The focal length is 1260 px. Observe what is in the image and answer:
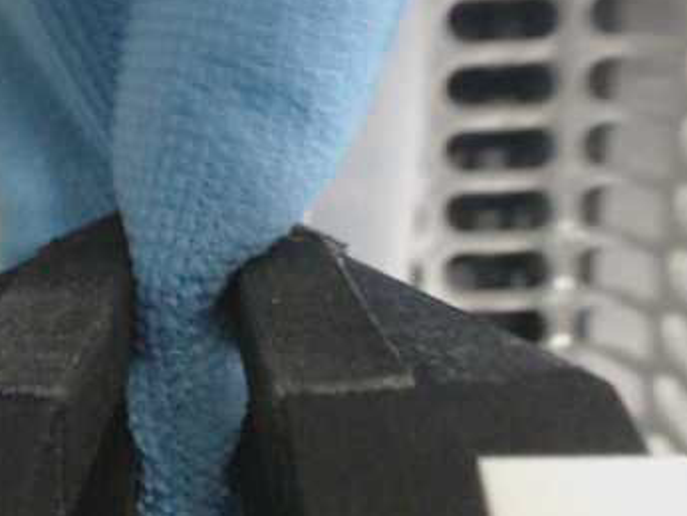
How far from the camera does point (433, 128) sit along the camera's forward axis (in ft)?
0.69

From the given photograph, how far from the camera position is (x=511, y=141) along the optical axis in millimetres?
218

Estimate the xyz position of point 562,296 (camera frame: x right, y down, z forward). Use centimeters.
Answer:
(3.9, 0.7, 23.0)

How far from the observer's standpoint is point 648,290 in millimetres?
224

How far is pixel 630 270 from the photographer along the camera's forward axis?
0.23m

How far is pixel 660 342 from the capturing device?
224 millimetres

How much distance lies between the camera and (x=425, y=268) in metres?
0.22

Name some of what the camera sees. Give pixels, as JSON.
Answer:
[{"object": "blue cloth", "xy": [199, 0]}]

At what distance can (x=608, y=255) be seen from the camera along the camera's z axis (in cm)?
22.7

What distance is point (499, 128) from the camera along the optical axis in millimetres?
213

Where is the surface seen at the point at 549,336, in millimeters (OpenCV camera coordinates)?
(36, 14, 231)
